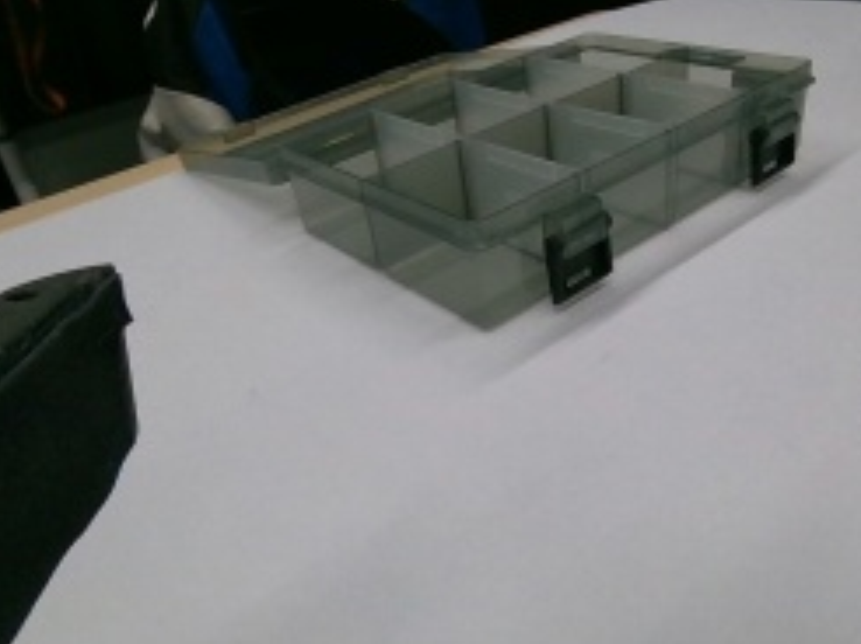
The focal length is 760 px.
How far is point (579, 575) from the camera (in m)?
0.167
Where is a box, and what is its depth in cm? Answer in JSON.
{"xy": [495, 166], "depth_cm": 28.6}
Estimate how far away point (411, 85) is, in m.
0.490
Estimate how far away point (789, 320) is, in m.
0.240
